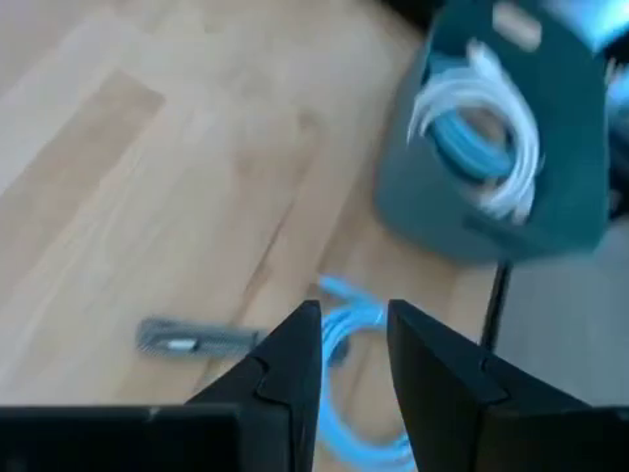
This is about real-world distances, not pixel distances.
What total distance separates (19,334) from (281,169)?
24.1 cm

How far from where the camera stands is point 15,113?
0.322m

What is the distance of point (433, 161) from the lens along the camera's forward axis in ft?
1.023

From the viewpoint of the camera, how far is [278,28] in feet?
1.478

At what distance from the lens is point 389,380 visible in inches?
14.64

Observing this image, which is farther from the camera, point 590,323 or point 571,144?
point 590,323

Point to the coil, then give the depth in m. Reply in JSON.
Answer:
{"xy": [347, 327], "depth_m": 0.346}

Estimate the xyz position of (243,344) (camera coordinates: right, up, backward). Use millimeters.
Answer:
(-55, -83, -324)

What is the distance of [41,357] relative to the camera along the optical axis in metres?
0.281

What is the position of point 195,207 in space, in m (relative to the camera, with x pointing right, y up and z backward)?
(-0.099, 0.023, -0.354)

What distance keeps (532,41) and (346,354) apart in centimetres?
39.3

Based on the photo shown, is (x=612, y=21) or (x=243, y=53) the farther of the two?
(x=612, y=21)

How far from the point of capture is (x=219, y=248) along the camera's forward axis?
0.351 metres

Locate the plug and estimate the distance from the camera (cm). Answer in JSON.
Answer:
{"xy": [198, 342], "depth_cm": 30.6}

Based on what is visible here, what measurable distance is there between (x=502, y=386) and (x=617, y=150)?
681 mm

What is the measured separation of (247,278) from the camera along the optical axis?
351 mm

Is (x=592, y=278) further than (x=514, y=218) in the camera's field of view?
Yes

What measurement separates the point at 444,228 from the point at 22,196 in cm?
33.3

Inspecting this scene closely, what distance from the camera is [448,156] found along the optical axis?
44.2cm
